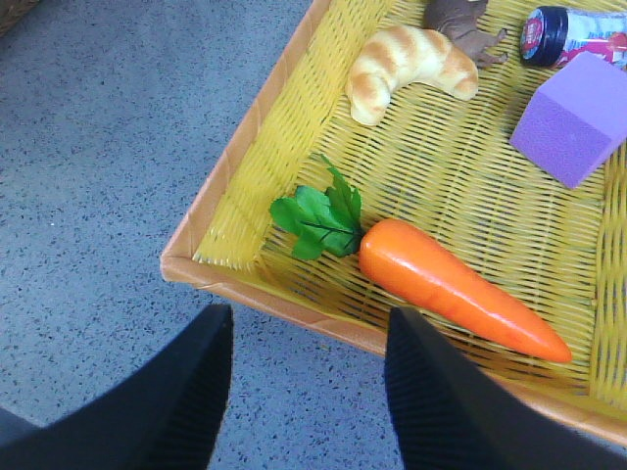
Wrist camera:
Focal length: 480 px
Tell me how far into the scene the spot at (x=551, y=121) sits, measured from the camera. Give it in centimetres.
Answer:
Depth: 33.9 cm.
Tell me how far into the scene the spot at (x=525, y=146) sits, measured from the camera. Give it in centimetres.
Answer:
Depth: 37.0 cm.
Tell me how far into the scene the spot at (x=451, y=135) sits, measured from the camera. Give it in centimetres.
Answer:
Depth: 37.8 cm.
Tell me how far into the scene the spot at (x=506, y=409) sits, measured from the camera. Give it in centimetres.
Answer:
Depth: 7.4 cm.
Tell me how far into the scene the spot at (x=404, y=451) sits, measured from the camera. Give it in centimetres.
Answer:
Depth: 8.1 cm.
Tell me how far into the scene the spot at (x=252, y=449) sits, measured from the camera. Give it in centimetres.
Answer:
Depth: 27.2 cm.
